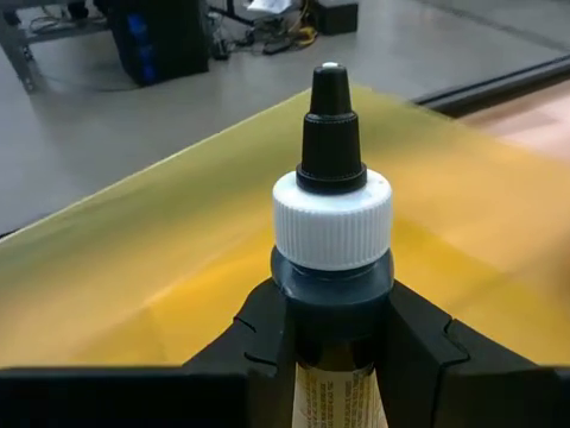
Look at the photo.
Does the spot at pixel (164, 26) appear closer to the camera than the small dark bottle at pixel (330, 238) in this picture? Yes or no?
no
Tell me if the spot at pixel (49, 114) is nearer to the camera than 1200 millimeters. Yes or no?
no
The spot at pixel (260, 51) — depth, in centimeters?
271.9 centimeters
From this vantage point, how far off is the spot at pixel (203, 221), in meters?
0.205 meters
